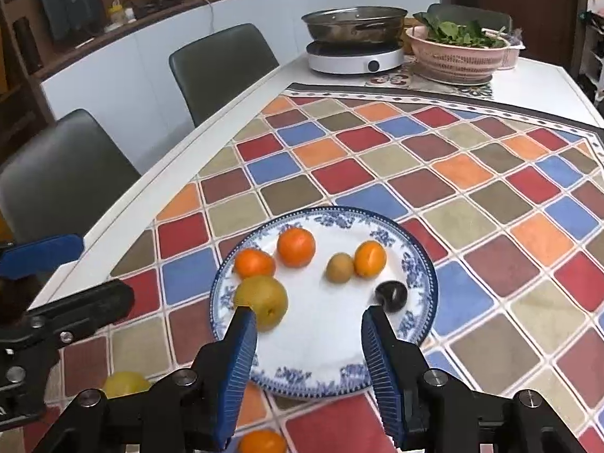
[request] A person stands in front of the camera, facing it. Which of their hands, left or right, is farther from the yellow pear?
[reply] Left.
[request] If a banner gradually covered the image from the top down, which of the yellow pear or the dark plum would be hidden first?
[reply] The dark plum.
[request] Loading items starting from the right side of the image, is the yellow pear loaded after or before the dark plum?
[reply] After.
